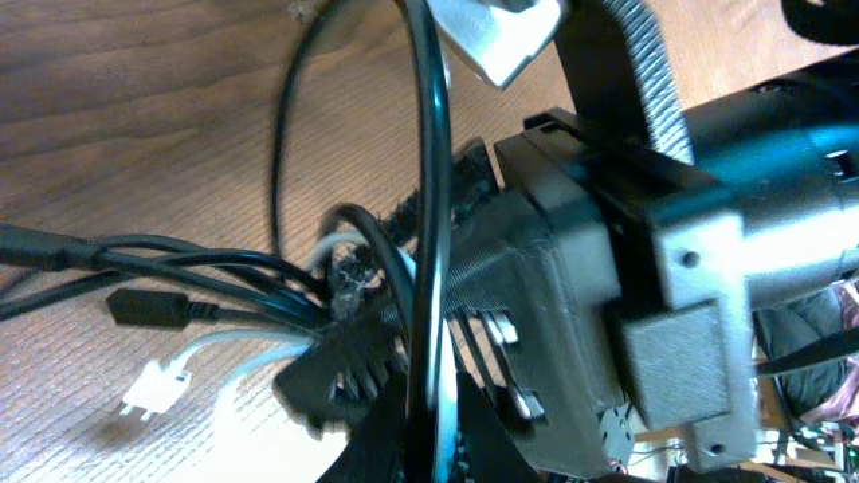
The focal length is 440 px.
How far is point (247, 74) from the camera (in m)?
0.258
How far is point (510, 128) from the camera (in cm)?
43.5
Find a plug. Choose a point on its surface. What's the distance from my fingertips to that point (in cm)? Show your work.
Where the fingertips would meet: at (427, 396), depth ≈ 9.5 cm
Plug: at (159, 387), depth ≈ 20.6 cm
Forward = object depth - fingertip depth = 20.6 - 9.5 = 11.1 cm
Right of the fingertips ≈ -12.9 cm
Down from the fingertips ≈ 3.5 cm
Total distance = √(forward² + right² + down²) = √(11.1² + (-12.9)² + 3.5²) = 17.4 cm
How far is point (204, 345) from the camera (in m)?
0.218
